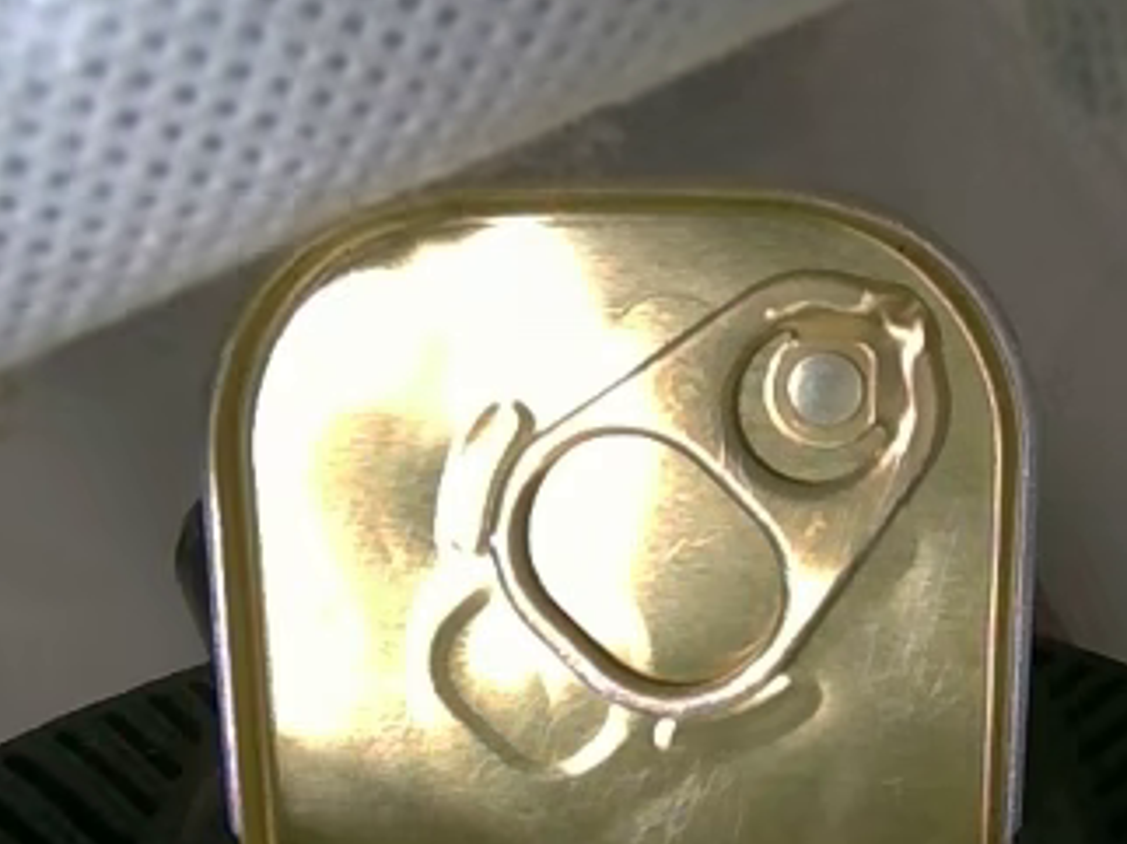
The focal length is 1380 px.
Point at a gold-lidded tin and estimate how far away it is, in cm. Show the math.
Pixel: (621, 495)
Edge pixels: (232, 807), (1009, 807)
Size in the image = 1009 - 232 = 777 px
Physical size ≈ 5.3 cm
Distance from the camera = focal length * physical size / size in the image = 1380 * 5.3 / 777 = 9.4 cm
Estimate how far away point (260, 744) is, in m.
0.09
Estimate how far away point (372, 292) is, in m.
0.09
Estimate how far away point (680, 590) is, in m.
0.09
